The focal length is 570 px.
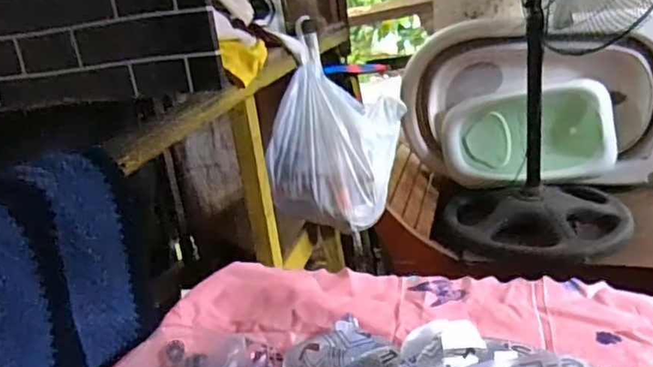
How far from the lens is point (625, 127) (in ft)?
5.351

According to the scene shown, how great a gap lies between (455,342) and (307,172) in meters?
0.840

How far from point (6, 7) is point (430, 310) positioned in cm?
85.4

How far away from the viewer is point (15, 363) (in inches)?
17.96

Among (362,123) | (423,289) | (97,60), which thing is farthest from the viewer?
(362,123)

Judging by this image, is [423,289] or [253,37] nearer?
[423,289]

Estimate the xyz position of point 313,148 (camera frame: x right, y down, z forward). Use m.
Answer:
(-0.030, -0.081, 1.334)

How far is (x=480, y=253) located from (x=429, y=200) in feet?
0.890

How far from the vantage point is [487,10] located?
5.500 feet

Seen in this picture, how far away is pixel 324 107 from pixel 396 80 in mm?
565

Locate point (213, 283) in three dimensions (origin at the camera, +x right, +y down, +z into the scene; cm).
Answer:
(-14.7, 12.9, 73.7)

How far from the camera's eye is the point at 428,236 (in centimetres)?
146.6

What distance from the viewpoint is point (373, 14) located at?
222.5 cm

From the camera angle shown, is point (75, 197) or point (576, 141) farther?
point (576, 141)

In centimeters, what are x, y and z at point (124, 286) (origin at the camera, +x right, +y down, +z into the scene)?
(-21.2, 10.8, 59.5)

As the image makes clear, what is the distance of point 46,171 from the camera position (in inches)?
21.05

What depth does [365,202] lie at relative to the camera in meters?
1.331

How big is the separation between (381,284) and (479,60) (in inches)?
45.67

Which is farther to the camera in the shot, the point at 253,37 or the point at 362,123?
the point at 362,123

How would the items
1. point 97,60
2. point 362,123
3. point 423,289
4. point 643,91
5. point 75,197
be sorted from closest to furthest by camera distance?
point 75,197
point 423,289
point 97,60
point 362,123
point 643,91

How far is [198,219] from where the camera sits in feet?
7.215

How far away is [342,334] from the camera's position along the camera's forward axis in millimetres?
597

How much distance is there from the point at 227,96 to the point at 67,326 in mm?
500
